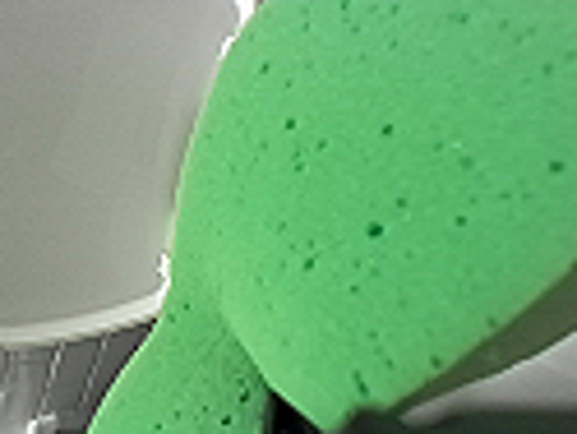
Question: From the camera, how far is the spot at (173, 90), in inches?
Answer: 12.0 in

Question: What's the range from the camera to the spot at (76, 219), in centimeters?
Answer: 30.8 cm

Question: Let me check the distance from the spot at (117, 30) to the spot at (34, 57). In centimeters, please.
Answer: 6.1 cm

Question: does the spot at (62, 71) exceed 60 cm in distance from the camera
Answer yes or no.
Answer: No

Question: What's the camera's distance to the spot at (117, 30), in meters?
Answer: 0.277 m

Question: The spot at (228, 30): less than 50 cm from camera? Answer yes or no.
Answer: Yes

